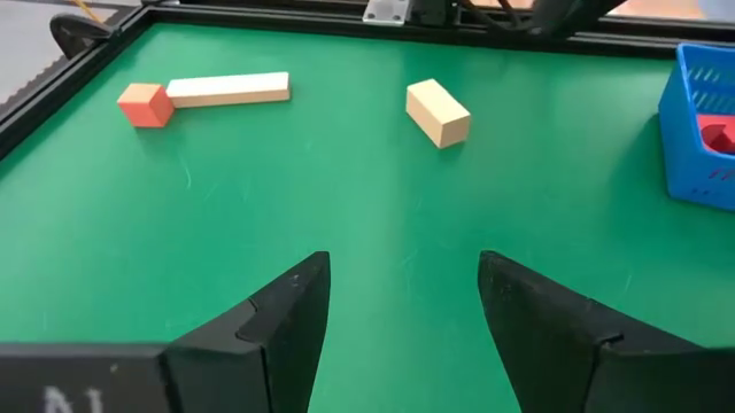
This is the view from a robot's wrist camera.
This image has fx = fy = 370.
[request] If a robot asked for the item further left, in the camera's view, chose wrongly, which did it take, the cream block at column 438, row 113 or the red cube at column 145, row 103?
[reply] the cream block
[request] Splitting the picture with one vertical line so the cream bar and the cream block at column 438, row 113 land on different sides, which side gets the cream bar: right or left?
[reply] left
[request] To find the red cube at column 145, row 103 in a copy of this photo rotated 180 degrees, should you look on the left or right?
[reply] right
